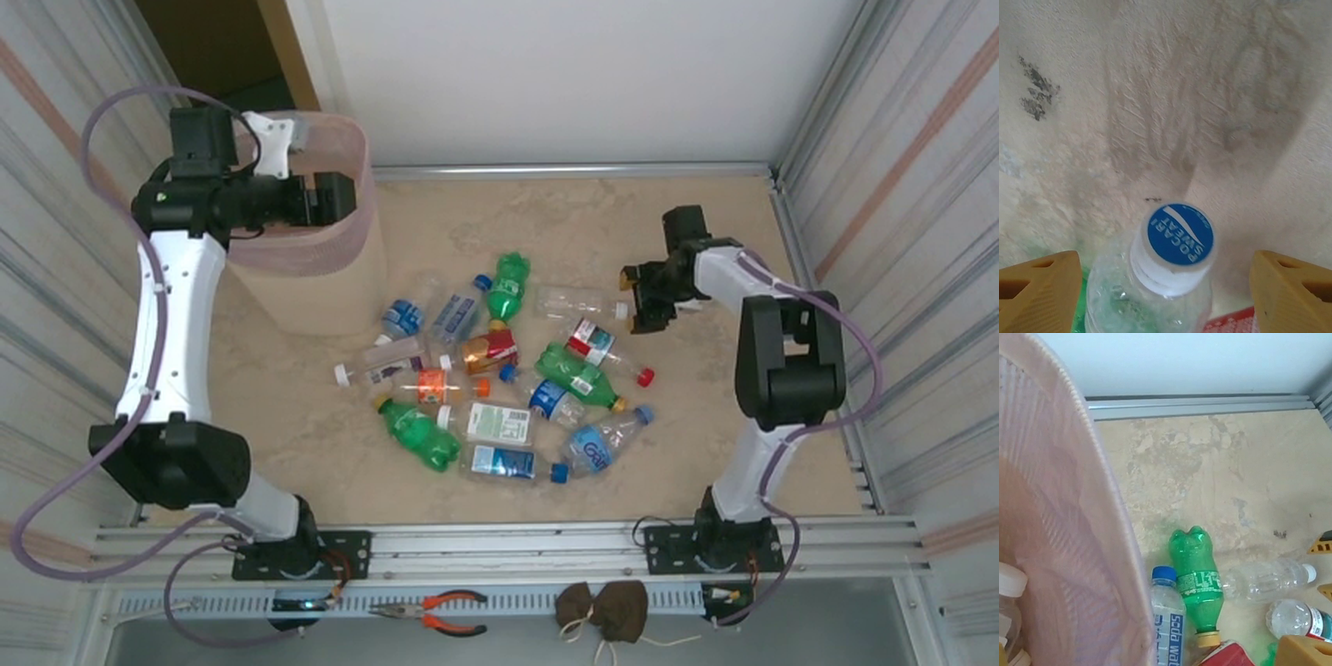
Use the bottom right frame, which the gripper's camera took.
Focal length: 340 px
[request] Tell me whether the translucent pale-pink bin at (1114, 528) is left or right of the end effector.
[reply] Left.
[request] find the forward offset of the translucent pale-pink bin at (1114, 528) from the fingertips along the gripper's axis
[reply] 0.061 metres.
